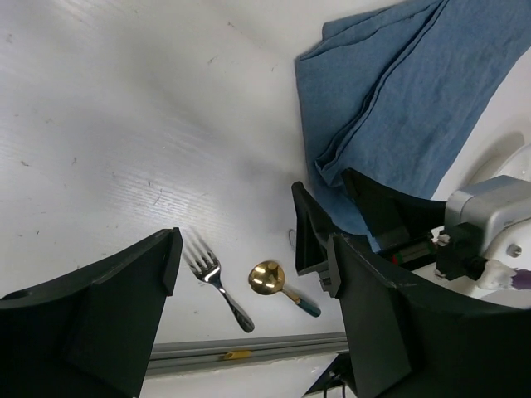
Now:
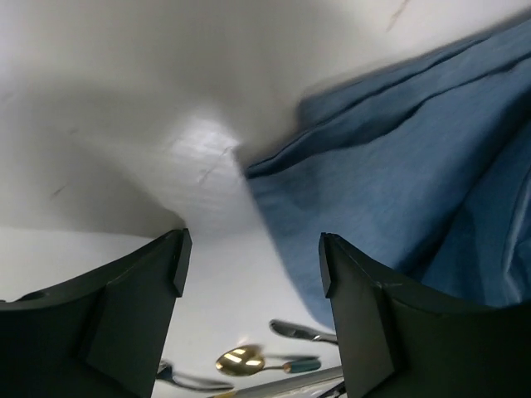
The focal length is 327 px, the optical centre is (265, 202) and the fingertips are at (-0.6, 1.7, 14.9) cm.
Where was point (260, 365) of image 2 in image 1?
[278, 287]
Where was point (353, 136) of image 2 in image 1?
[349, 42]
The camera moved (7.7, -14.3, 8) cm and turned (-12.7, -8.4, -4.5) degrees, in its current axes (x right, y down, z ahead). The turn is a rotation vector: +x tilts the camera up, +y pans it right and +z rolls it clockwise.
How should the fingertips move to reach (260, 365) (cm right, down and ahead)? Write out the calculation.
In image 1: (278, 287)
Lens distortion: small
Corrected for the turn = (278, 287) rotated by (12.7, 8.4, 4.5) degrees = (322, 216)
Parallax in y = 216 - 365 = -149 px
Pixels from centre = 216 - 202 = 14 px
Depth = (focal length * move down - pixels from centre * move ahead) / parallax = (327 * (-14.3) - 14 * 8) / (-149) = (-4676.1 - 112) / (-149) = -4788.1 / (-149) = 32.1 cm
Right of the camera ≈ -0.5 cm
Down from the camera ≈ 16.2 cm
From the fingertips = (right, down, depth) - fingertips = (-0.5, 16.2, 32.1) - (-0.6, 1.7, 14.9) = (0.1, 14.5, 17.2) cm
Would closing now pinch that exact spot? no
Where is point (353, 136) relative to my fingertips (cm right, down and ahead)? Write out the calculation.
In image 1: (349, 42)
Lens distortion: small
Corrected for the turn = (349, 42) rotated by (12.7, 8.4, 4.5) degrees = (439, -63)
Parallax in y = -63 - 136 = -199 px
Pixels from centre = -63 - 202 = -265 px
Depth = (focal length * move down - pixels from centre * move ahead) / parallax = (327 * (-14.3) - (-265) * 8) / (-199) = (-4676.1 - (-2120)) / (-199) = -2556.1 / (-199) = 12.8 cm
Right of the camera = (x - centre x) * depth / focal length = (353 - 265) * 12.8 / 327 = 3.4 cm
Down from the camera = (y - centre y) * depth / focal length = (136 - 202) * 12.8 / 327 = -2.6 cm
From the fingertips = (right, down, depth) - fingertips = (3.4, -2.6, 12.8) - (-0.6, 1.7, 14.9) = (4.0, -4.3, -2.1) cm
Would closing now pinch that exact spot? no
